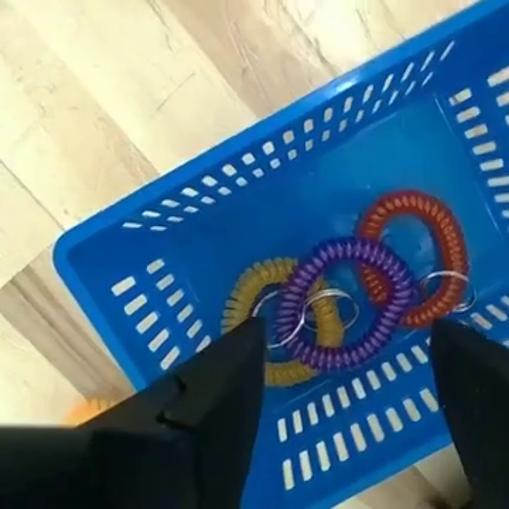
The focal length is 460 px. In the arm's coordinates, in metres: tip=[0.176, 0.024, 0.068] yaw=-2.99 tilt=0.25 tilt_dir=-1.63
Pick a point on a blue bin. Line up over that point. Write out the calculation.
Blue bin: pixel (448, 120)
Going straight down, the gripper lands at: (324, 282)
Offset right in the image ≈ 0.050 m
Offset up in the image ≈ 0.063 m
Image right, in the arm's axes = (cos(yaw), sin(yaw)) = (cos(-2.99), sin(-2.99)) = (-0.989, -0.151)
Image up, in the arm's axes = (-sin(yaw), cos(yaw)) = (0.151, -0.989)
Move = offset right * image right + offset up * image up = 0.050 * (-0.989, -0.151) + 0.063 * (0.151, -0.989) = (-0.040, -0.070) m
Target = tip + move = (0.176, 0.024) + (-0.040, -0.070) = (0.136, -0.046) m
Length of the move = sqrt((-0.040)^2 + (-0.070)^2) = 0.081 m
Lined up before moving (within 0.02 m)? 0.081 >= 0.02, so no
